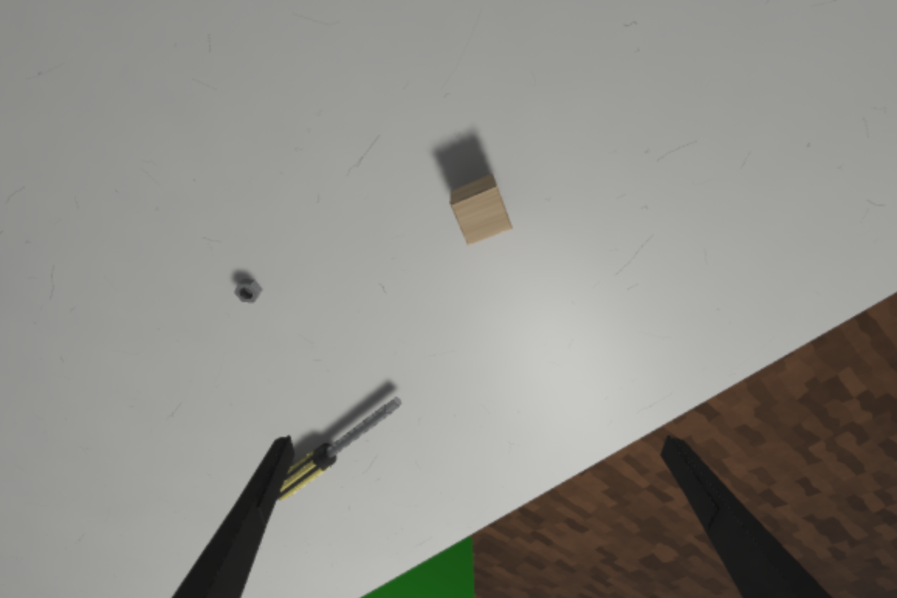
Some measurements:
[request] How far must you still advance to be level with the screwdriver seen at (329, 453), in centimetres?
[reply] Around 13.9 centimetres
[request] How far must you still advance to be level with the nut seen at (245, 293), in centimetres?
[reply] Around 14.5 centimetres
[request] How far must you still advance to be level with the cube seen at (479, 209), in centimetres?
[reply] Around 11.5 centimetres
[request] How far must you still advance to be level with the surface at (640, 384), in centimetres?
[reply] Around 13.9 centimetres
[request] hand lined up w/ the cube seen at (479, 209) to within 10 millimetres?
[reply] No
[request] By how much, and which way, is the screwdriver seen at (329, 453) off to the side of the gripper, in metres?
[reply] 0.091 metres left
